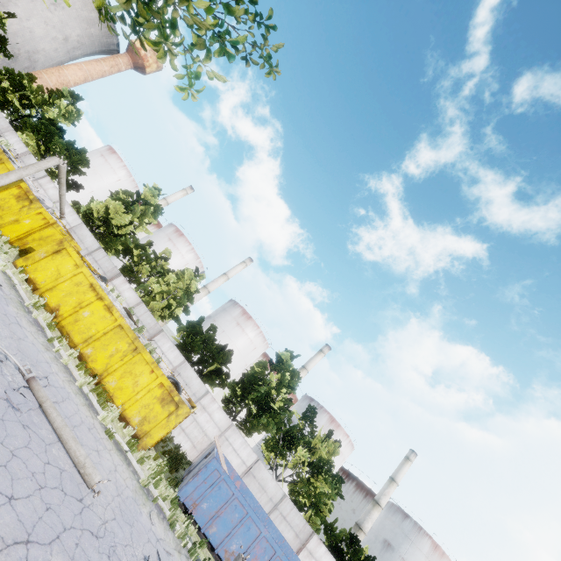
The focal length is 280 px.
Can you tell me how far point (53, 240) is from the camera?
1798 centimetres

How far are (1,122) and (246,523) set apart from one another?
37025 millimetres

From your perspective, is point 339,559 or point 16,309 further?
point 339,559

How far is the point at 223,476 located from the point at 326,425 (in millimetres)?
41343

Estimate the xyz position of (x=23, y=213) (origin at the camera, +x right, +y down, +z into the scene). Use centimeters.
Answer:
(-1417, -369, 1545)

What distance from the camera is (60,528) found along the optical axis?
5918 millimetres

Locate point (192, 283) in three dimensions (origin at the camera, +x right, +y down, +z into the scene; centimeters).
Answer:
(-805, 28, 2562)

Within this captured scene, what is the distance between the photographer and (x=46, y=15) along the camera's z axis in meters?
77.1

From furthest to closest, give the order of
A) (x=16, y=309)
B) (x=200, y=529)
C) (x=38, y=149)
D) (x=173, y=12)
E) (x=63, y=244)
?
(x=38, y=149) > (x=63, y=244) > (x=200, y=529) > (x=16, y=309) > (x=173, y=12)

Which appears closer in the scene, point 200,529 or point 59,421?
point 59,421

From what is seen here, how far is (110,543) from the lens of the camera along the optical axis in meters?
6.98

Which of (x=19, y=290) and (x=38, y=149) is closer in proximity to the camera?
(x=19, y=290)

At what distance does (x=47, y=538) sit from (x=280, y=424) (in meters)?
20.7

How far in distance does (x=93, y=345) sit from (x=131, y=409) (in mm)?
3655

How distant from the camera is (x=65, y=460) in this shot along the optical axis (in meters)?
7.57

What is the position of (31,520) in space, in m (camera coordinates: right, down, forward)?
(-4.83, 4.64, 5.43)

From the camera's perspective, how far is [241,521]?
1262cm

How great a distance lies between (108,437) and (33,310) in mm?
6796

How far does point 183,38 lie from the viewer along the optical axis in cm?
269

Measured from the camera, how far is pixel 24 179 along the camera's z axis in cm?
1756

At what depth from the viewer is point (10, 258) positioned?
48.1ft

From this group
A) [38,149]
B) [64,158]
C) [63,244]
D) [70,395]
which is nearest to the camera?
[70,395]

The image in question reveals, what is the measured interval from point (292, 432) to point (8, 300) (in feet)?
72.4
